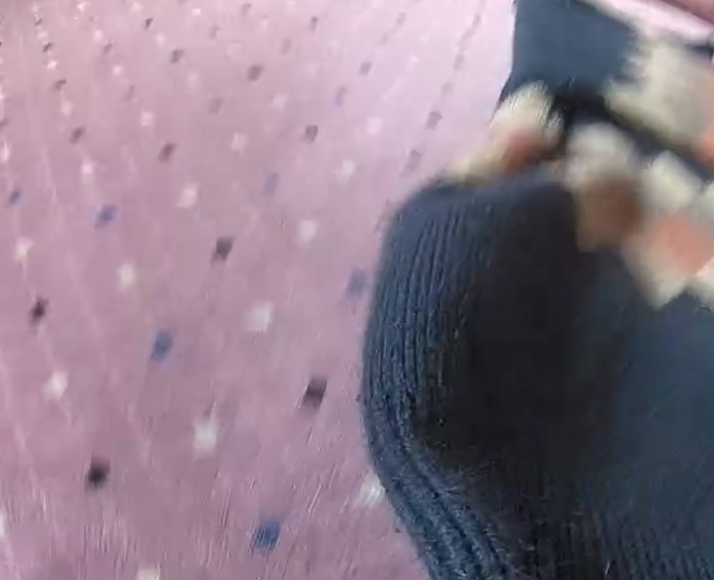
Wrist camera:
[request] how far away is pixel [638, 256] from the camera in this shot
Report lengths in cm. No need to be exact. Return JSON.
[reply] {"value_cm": 25}
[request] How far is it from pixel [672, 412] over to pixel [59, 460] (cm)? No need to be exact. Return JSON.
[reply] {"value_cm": 19}
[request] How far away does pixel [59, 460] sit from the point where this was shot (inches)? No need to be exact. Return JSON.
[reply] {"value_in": 6}
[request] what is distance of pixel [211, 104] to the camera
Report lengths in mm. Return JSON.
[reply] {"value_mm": 305}
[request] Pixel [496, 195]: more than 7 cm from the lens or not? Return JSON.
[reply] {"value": true}
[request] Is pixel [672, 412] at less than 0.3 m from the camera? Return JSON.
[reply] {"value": true}
